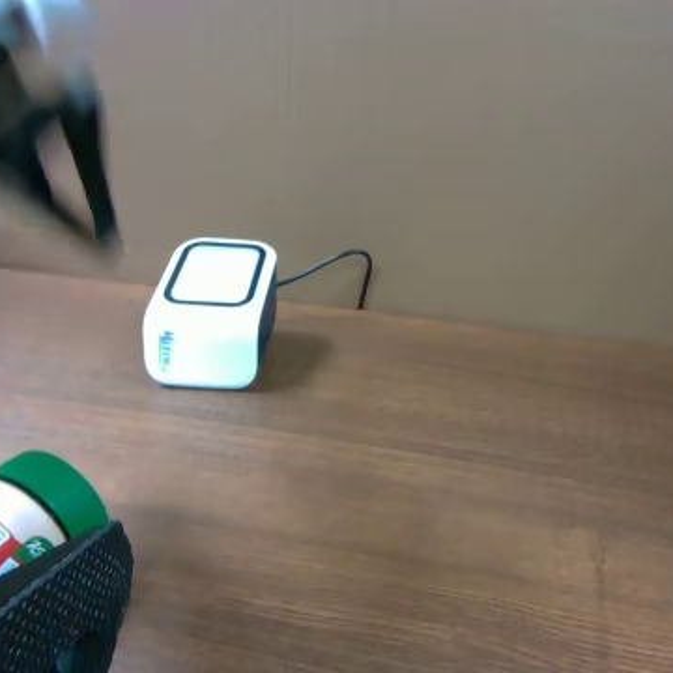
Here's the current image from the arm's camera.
**Question:** To help someone find the white scanner, should I tell them to look right of the green lid in the image?
**Answer:** yes

**Question:** If the picture were flipped upside down, would the white scanner be below the green lid?
**Answer:** yes

**Question:** If a line-scan sensor read this frame column by column starting from the right edge, which would it capture first, the green lid or the white scanner?
**Answer:** the white scanner

